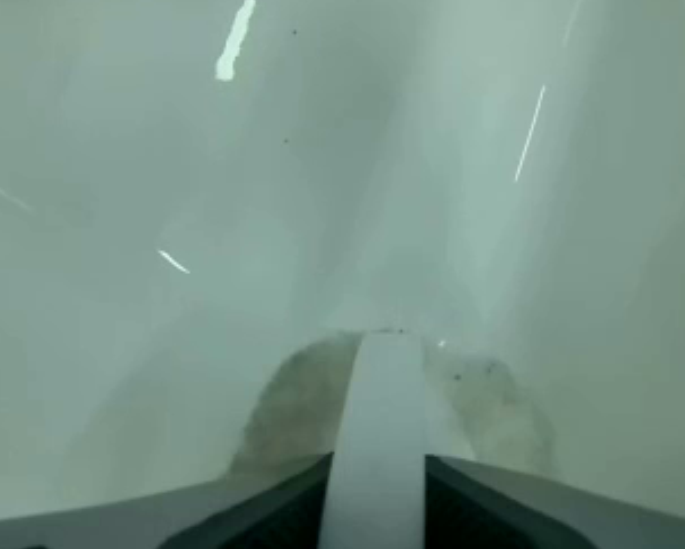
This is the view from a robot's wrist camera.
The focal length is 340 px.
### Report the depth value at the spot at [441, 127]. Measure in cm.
18.7

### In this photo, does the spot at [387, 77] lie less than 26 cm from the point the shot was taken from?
yes

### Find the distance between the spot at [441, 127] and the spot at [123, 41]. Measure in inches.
11.4

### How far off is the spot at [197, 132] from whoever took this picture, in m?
0.238

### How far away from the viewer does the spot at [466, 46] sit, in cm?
17.6

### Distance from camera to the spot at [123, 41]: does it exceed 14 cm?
yes

